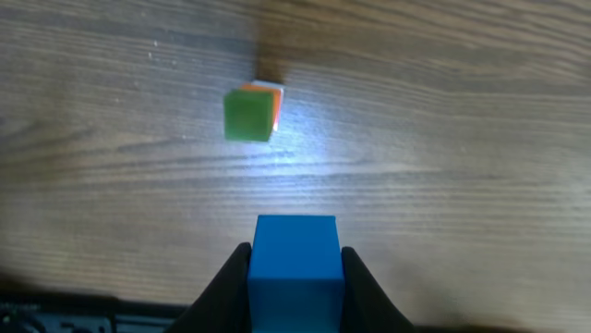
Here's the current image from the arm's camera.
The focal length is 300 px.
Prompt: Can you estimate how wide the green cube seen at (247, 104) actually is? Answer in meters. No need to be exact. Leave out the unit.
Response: 0.03

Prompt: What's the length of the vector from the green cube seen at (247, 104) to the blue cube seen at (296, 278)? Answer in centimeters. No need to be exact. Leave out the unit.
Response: 11

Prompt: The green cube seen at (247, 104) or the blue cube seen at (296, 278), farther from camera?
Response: green cube

